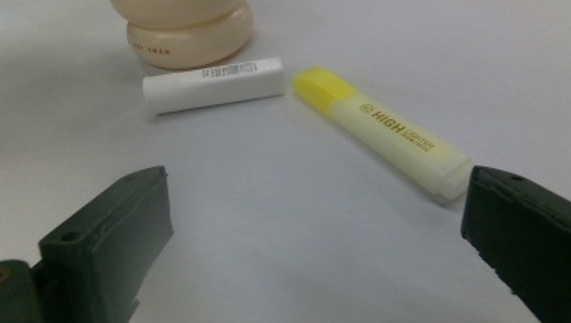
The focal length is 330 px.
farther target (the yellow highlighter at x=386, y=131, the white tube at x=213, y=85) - the white tube
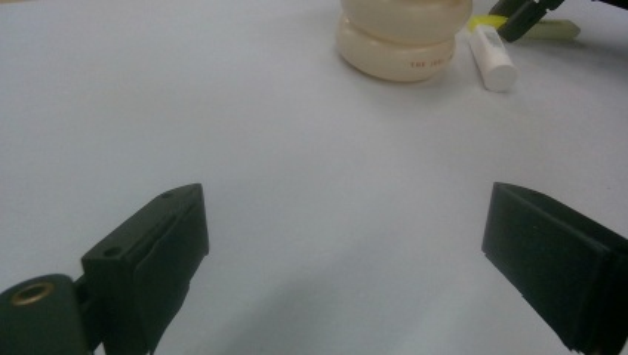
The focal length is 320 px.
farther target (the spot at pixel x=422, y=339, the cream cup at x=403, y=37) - the cream cup at x=403, y=37
